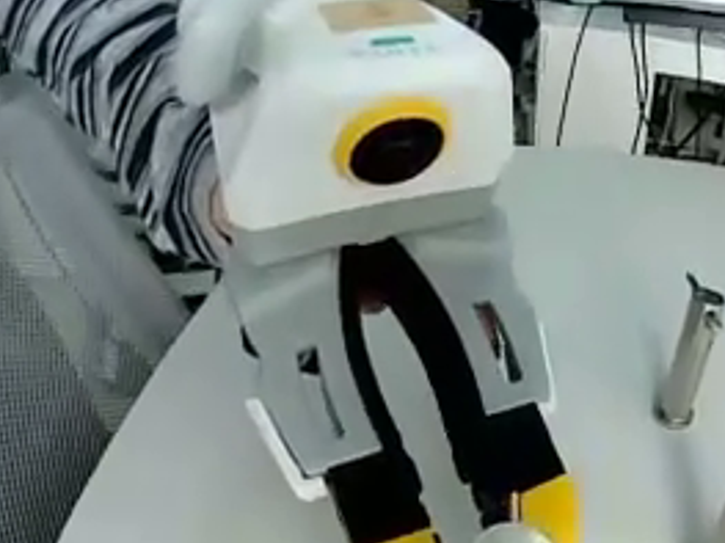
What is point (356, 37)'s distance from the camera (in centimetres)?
12.1

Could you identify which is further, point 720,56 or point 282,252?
point 720,56

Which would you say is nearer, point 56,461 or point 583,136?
point 56,461

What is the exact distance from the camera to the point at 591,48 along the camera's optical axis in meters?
1.75

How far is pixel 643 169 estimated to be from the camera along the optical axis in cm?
48.5

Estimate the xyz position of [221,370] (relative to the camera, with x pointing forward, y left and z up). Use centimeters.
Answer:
(28.3, 7.1, -4.6)

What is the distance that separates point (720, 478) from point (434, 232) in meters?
0.15

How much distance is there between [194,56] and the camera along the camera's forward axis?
0.434ft

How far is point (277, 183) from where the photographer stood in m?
0.14

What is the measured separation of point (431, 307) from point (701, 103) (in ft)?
8.99

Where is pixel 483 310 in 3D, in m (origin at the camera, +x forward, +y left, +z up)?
(0.166, -0.035, -0.011)

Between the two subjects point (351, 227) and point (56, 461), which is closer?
point (351, 227)

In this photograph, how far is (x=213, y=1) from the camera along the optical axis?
0.422 feet

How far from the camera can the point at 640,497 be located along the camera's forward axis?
0.19 metres

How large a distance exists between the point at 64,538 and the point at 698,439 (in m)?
0.27

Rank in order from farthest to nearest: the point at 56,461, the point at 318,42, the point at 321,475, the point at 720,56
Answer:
the point at 720,56
the point at 56,461
the point at 321,475
the point at 318,42

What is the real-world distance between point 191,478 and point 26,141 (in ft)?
0.78

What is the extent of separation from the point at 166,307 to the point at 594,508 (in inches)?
11.50

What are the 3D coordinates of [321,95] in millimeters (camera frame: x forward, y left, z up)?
(119, 10, 37)

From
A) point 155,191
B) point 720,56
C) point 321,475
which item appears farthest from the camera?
point 720,56

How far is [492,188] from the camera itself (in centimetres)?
15.9

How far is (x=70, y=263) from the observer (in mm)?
321

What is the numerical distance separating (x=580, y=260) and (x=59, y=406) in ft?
1.04
